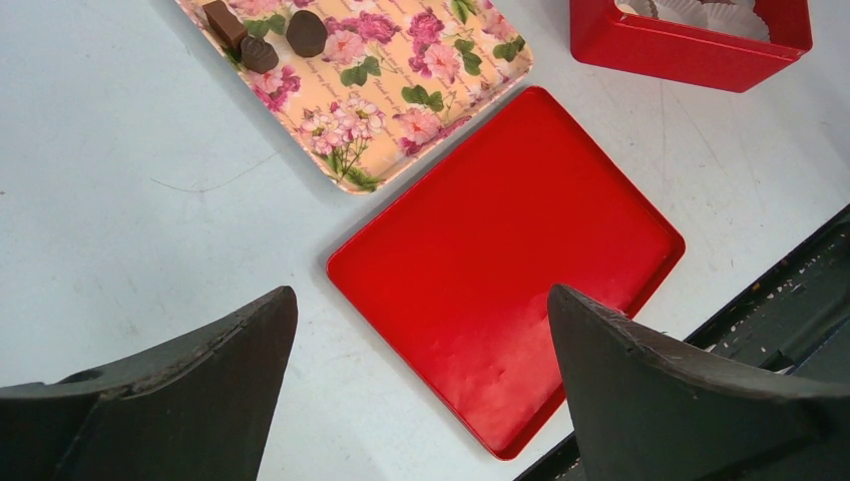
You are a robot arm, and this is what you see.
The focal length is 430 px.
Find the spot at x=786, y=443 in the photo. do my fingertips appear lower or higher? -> Higher
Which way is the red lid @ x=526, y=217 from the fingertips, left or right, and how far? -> Right: 8.6 centimeters
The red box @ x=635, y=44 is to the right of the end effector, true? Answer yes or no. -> Yes
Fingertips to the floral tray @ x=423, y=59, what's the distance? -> 28.2 centimeters
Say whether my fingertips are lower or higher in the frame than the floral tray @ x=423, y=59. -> Lower
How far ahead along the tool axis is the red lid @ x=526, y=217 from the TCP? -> 16.4 centimeters
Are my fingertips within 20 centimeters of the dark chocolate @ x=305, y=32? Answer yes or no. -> No
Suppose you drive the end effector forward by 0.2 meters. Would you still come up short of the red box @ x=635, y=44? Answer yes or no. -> Yes
